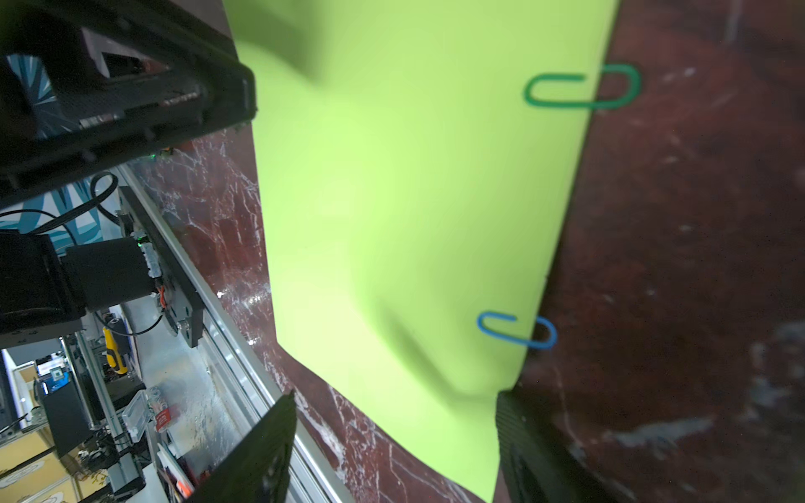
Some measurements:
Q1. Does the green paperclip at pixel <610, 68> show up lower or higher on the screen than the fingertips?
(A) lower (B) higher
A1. (B) higher

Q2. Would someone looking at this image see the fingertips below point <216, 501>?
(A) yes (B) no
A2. (B) no

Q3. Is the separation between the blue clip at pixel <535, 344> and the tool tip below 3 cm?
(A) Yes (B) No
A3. (B) No

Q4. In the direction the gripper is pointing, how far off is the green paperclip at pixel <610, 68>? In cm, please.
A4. 0.8 cm

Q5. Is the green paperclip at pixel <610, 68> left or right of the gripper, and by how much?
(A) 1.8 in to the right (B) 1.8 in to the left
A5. (A) 1.8 in to the right

